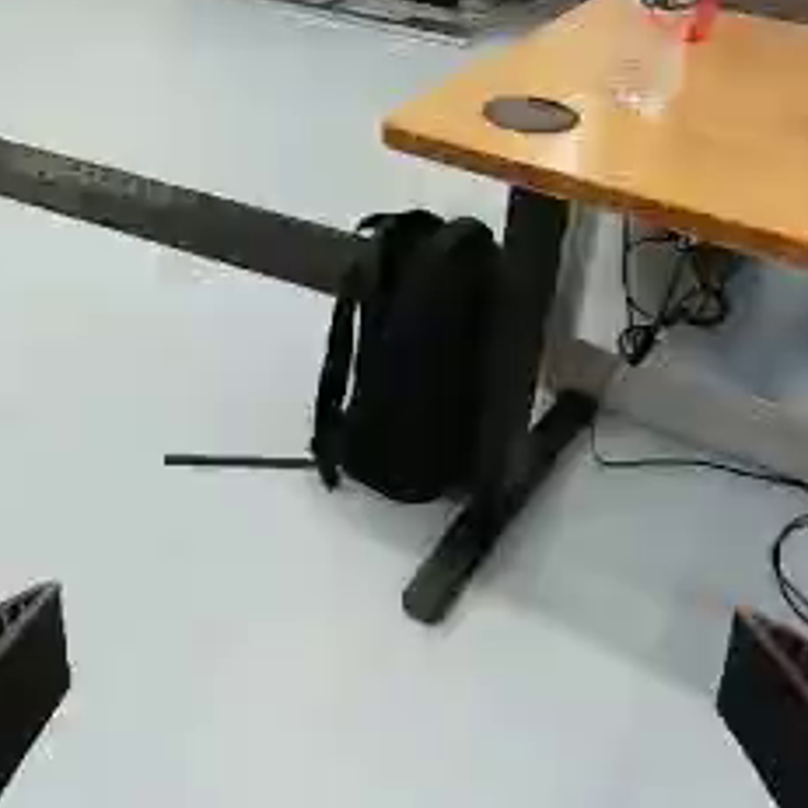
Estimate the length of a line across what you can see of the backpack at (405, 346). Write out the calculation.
Physical span ≈ 44.3 cm
Opposite edges: (387, 493), (423, 212)
Apparent span = √((423 - 387)² + (493 - 212)²) = 283 px
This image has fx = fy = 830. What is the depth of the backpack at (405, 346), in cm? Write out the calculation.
Distance from the camera = focal length · physical span / apparent span = 830 · 44.3 / 283 = 129.9 cm
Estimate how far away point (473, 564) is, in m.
1.239
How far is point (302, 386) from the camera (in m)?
1.565
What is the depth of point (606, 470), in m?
1.431
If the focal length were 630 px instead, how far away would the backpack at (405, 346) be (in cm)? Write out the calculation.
Distance from the camera = focal length · physical span / apparent span = 630 · 44.3 / 283 = 98.6 cm
